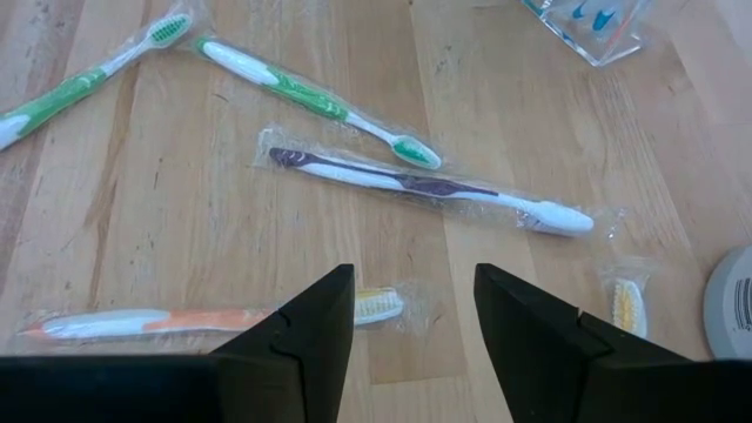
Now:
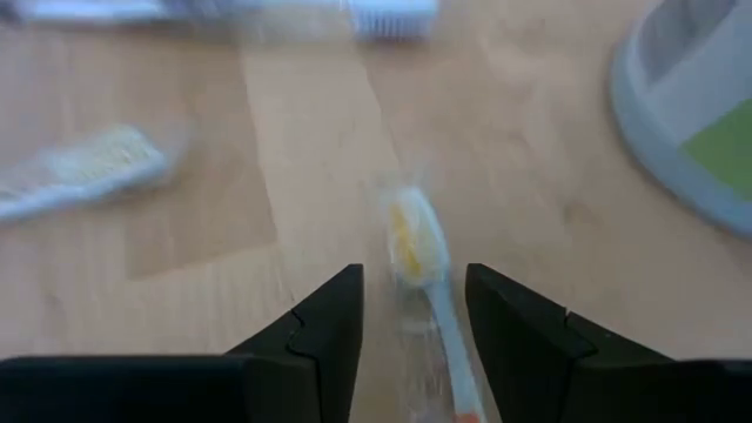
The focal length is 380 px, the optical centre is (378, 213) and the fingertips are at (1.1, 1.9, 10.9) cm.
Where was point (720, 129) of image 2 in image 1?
out of view
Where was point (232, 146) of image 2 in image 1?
[441, 297]
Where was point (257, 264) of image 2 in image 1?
[454, 387]
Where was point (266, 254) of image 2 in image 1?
[459, 380]
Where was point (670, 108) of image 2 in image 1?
out of view
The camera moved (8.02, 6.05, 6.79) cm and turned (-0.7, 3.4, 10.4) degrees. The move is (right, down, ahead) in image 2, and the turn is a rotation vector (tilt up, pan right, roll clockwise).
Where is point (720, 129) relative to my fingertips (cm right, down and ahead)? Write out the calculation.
Same point in image 1: out of view, so can't triangulate
Depth by eye ≈ 9.9 cm
Right of the camera ≈ 9.1 cm
Down from the camera ≈ -2.2 cm
Offset = (right, down, depth) − fingertips = (9.1, -2.2, 9.9) − (1.1, 1.9, 10.9) = (8.0, -4.1, -1.0) cm
Would closing now pinch that exact spot? no
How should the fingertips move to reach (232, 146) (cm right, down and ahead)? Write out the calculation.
Same point in image 1: (441, 297)
Lens distortion: small
With the camera's turn undone = (441, 297) rotated by (0.7, -3.4, -10.4) degrees = (432, 281)
Parallax in x = 432 − 232 = 200 px
Pixels from centre = 432 − 378 = 54 px
Depth = (focal length × move right − pixels from centre × move ahead) ÷ parallax = (380 × 8.02 − 54 × 6.79) ÷ 200 = (3047.6 − 366.66) ÷ 200 = 2680.94 ÷ 200 = 13.4 cm
Right of the camera = (x − centre x) × depth ÷ focal length = (232 − 378) × 13.4 ÷ 380 = -5.1 cm
Down from the camera = (y − centre y) × depth ÷ focal length = (146 − 213) × 13.4 ÷ 380 = -2.4 cm
Offset = (right, down, depth) − fingertips = (-5.1, -2.4, 13.4) − (1.1, 1.9, 10.9) = (-6.2, -4.3, 2.5) cm
Would closing now pinch that exact spot? no
